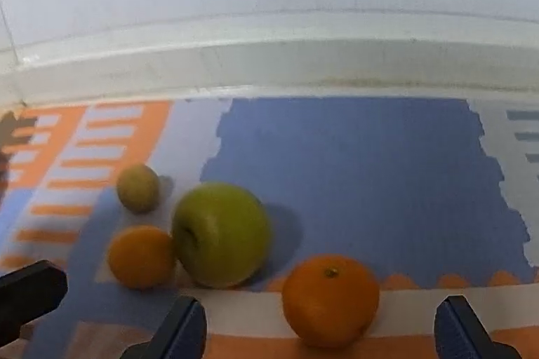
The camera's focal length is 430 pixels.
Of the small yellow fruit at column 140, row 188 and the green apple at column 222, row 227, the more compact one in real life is the small yellow fruit.
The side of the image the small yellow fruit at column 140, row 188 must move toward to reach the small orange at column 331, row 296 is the right.
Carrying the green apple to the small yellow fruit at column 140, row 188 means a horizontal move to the left in the frame.
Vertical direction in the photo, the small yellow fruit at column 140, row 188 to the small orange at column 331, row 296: down.
